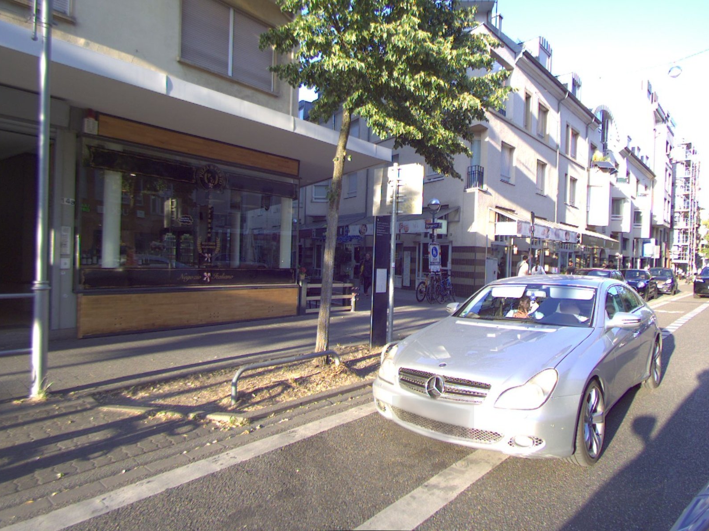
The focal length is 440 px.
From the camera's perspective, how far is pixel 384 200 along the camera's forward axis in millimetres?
7049

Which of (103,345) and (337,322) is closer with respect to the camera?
(103,345)

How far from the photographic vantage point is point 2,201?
9.73 m

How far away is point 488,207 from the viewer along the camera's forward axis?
17.7 meters

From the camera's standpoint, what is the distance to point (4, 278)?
944cm

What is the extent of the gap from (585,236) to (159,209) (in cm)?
2072

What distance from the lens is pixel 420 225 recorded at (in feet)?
59.2

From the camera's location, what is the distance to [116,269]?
956cm

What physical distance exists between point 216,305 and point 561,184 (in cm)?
2083

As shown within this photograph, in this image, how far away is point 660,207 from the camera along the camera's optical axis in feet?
143

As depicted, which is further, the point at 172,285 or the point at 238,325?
the point at 238,325

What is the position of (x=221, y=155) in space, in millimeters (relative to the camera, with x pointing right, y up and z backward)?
(-2723, 2173, -9119)

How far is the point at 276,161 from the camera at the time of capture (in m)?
10.1

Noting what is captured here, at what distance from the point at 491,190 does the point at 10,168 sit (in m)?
15.3

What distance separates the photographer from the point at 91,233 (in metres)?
16.6

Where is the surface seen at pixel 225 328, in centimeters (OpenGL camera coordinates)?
(-247, -117, -858)

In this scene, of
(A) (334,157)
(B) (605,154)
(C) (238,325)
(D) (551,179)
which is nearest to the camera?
(A) (334,157)

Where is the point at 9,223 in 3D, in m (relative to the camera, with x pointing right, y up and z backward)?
(-7.20, 0.85, -9.47)

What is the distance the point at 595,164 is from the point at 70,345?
1171 inches

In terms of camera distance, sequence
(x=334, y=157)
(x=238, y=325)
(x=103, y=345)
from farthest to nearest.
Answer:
(x=238, y=325), (x=103, y=345), (x=334, y=157)

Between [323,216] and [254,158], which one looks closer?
[254,158]

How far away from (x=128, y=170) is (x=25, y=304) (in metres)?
3.79

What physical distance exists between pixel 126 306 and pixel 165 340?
105 centimetres
